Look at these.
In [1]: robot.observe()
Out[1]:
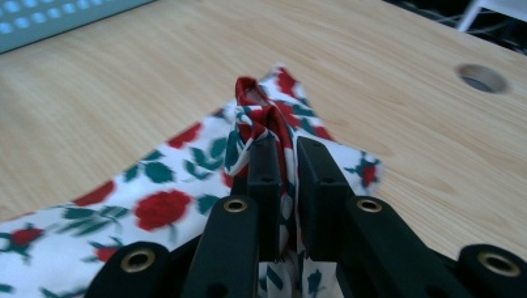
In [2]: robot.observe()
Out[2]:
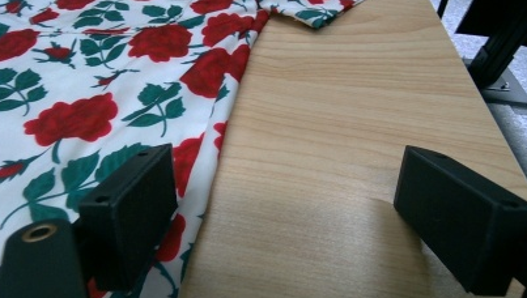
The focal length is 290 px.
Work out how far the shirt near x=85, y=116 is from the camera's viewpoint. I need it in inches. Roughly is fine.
5

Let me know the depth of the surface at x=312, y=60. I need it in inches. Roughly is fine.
6

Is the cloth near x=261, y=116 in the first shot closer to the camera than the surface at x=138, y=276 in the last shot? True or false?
false

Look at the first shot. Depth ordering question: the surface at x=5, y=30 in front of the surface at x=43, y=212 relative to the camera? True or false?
false

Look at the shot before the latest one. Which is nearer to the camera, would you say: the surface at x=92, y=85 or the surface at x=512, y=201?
surface at x=512, y=201

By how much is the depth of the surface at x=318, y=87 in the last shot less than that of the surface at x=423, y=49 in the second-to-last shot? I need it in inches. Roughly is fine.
7

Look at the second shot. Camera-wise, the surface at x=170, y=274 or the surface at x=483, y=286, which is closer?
surface at x=483, y=286

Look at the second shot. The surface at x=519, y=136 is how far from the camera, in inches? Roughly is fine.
41

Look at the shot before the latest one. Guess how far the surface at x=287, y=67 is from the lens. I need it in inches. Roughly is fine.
11

